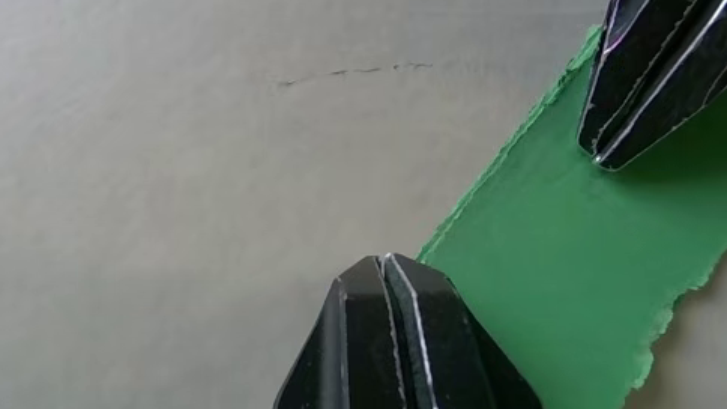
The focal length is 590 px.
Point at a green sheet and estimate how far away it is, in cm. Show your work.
Position in the image: (571, 256)
Edges: (514, 135), (704, 283)
Apparent span = √((704 - 514)² + (283 - 135)²) = 241 px
True span ≈ 4.3 cm
Depth = focal length · true span / apparent span = 590 · 4.3 / 241 = 10.5 cm
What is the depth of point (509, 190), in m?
0.112
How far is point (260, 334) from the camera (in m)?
0.102
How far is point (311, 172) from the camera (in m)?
0.117
